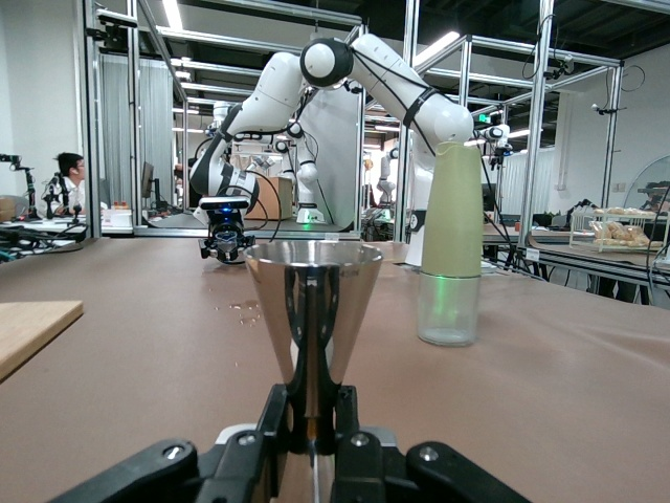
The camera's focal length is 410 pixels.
The point at (131, 453) and the metal jigger at (312, 304) differ in depth, and the closer of them is the metal jigger at (312, 304).
Of the point at (359, 47) and the point at (351, 316), the one farther from the camera is the point at (359, 47).
Measured from the camera, the farther of the point at (251, 456) and the point at (355, 197) is the point at (355, 197).
The point at (411, 306) lies at roughly 661mm from the camera.
Going straight from the metal jigger at (312, 304) to the point at (359, 47) covers 934mm.
From the lens, the point at (309, 367) is about 123mm away.
